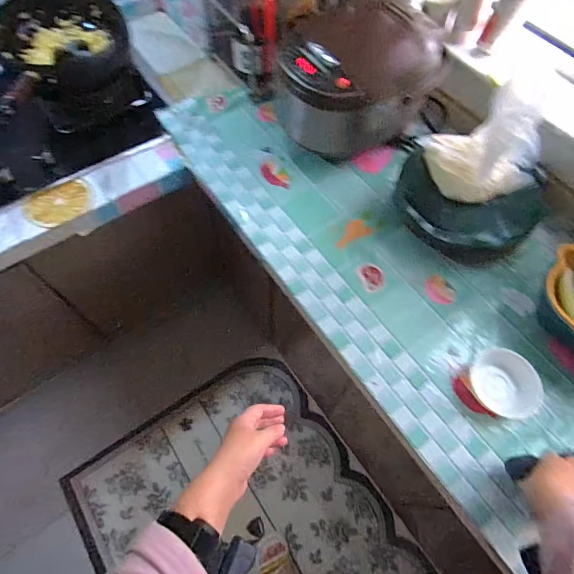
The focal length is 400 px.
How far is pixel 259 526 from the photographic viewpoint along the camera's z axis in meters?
1.313

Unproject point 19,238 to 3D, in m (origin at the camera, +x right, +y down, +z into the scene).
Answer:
(-0.565, -0.103, 0.848)

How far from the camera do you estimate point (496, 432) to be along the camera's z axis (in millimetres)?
688

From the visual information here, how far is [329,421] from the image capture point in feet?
4.671

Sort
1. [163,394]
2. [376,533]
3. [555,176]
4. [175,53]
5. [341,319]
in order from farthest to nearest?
[163,394]
[376,533]
[175,53]
[555,176]
[341,319]

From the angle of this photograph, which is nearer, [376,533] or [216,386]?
[376,533]

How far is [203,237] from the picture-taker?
4.680ft

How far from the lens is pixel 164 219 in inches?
55.23

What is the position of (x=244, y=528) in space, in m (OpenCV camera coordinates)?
(-0.133, 0.759, 1.312)

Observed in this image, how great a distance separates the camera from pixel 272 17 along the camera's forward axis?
2.926 feet

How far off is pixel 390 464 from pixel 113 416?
961 millimetres

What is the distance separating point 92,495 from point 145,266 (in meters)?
0.763

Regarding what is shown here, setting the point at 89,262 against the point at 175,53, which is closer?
the point at 175,53

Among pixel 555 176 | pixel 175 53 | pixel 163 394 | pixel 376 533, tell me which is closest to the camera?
pixel 555 176

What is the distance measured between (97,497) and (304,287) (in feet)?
3.539

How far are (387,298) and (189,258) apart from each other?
0.863 metres

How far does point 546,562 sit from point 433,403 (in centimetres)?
26.7

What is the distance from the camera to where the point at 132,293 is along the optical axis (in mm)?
1445

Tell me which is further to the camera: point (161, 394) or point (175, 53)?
point (161, 394)

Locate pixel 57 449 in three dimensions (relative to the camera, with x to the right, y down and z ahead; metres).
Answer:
(-0.784, 0.551, 1.407)

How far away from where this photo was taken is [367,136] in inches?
35.11

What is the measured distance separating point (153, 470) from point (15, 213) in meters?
0.943

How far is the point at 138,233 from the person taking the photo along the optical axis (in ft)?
4.622
